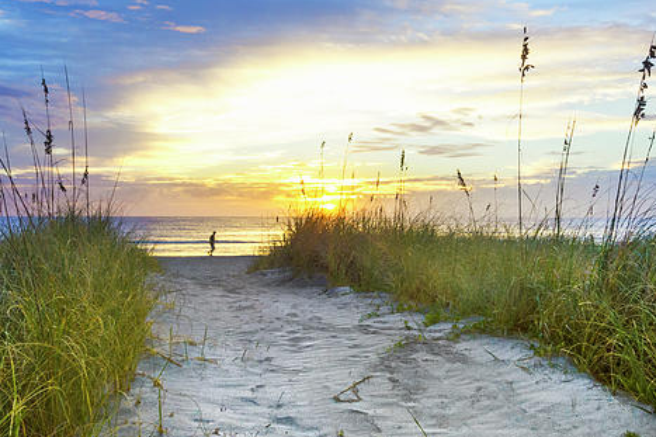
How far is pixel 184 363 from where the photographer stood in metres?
5.39

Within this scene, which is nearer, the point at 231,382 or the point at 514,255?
the point at 231,382

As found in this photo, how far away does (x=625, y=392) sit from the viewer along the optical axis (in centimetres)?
418

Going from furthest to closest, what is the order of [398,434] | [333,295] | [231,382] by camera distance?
[333,295], [231,382], [398,434]

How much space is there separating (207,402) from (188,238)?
1024 inches

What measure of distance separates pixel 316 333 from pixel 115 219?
7.05 metres

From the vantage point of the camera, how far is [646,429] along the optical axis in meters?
3.76

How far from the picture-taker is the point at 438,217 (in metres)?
11.0

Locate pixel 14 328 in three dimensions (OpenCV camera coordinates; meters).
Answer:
(-1.82, 0.64, 3.70)

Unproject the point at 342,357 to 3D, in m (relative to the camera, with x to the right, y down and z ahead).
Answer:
(0.12, 1.24, 5.79)

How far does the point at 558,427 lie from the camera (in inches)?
158

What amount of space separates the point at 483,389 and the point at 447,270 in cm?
298

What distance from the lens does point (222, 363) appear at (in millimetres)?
5619

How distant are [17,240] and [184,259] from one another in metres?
8.60

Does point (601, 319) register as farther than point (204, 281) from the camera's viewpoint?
No

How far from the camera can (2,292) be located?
157 inches

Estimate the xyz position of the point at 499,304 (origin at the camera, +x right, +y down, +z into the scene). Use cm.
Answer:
(151, 76, 579)

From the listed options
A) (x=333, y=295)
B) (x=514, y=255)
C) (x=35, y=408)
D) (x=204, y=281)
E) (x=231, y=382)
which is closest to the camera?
(x=35, y=408)

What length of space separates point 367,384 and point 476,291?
1.82m

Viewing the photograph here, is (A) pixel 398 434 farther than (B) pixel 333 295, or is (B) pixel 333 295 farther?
(B) pixel 333 295

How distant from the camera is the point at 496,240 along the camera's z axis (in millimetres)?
8850

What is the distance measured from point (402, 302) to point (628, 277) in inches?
111

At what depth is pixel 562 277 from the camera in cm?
545
